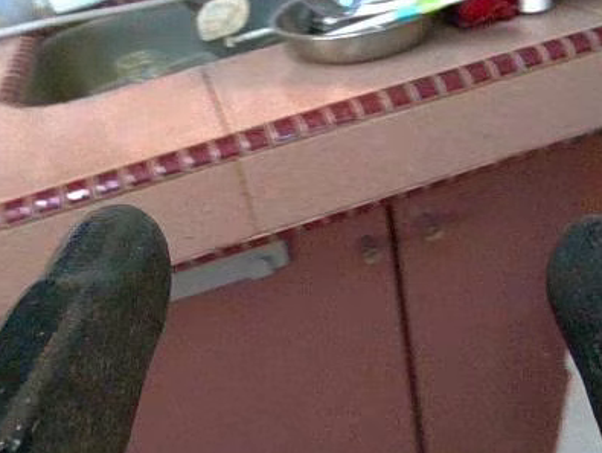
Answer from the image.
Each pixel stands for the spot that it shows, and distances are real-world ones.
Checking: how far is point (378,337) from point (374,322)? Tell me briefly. I get 0.9 inches.
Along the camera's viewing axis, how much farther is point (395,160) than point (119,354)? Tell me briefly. Looks like 13.5 inches.
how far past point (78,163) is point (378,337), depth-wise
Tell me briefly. Around 7.6 inches, I think.
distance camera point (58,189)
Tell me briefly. That's 15.3 inches.
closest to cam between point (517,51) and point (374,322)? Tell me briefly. That would be point (517,51).
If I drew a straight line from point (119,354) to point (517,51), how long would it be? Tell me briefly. It comes to 16.0 inches.
